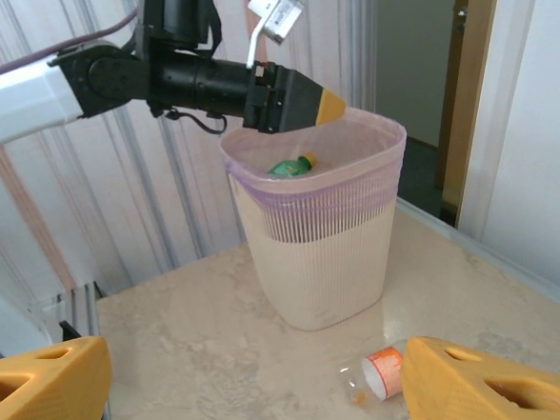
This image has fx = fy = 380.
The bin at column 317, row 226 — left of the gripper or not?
No.

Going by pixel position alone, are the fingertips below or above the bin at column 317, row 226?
Below.

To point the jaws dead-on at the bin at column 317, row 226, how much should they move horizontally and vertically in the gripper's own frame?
8.1 centimeters right / 16.2 centimeters down.

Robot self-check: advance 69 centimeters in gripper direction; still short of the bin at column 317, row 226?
No.

